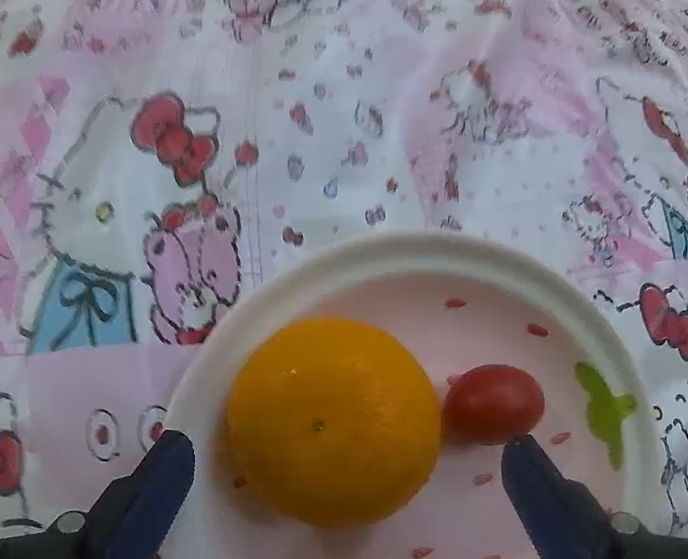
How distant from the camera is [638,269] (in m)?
0.18

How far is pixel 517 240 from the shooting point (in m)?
0.18

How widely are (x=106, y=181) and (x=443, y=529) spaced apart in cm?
20.6

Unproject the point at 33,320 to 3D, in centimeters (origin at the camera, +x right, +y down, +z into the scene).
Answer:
(-12.6, 1.3, 13.1)

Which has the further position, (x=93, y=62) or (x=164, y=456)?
(x=93, y=62)

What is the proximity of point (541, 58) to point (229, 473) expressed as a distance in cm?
30.2

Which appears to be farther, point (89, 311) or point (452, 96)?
point (452, 96)

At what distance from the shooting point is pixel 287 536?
12.8 cm

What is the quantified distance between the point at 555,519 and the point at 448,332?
0.10 m

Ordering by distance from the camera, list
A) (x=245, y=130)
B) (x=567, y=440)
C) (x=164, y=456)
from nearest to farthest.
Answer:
(x=164, y=456), (x=567, y=440), (x=245, y=130)

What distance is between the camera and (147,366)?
5.31 inches

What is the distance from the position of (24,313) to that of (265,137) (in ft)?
0.42

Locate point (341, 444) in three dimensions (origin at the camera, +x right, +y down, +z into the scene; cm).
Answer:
(-0.1, 4.5, 10.5)

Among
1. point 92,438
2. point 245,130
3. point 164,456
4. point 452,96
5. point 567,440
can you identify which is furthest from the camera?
point 452,96

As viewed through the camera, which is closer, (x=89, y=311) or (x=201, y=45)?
(x=89, y=311)

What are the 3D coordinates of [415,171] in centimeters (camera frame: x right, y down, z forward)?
(3.3, -5.0, 18.3)

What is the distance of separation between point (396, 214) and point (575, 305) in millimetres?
87

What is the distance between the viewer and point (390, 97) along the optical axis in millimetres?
194

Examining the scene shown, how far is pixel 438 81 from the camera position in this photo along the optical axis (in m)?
0.20

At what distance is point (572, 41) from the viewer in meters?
0.24

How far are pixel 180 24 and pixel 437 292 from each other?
224 millimetres

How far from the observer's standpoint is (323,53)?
0.19 meters

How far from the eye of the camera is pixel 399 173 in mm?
182
